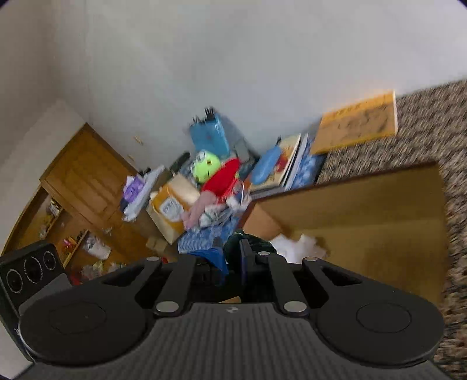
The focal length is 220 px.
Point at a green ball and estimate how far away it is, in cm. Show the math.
Position in the image: (207, 166)
Edge pixels: (192, 176), (215, 154)
Span in pixels = sqrt((215 - 192)^2 + (176 - 154)^2) = 32 px
Actual span: about 13.6 cm
Depth = focal length * actual span / span in pixels = 220 * 13.6 / 32 = 93.5 cm
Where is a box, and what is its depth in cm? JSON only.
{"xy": [384, 233], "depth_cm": 26.7}
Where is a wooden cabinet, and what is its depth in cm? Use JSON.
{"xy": [81, 181], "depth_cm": 202.1}
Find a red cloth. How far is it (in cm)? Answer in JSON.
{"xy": [224, 178], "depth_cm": 81.9}
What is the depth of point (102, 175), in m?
2.146
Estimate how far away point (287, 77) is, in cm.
60.6
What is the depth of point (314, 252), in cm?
32.7
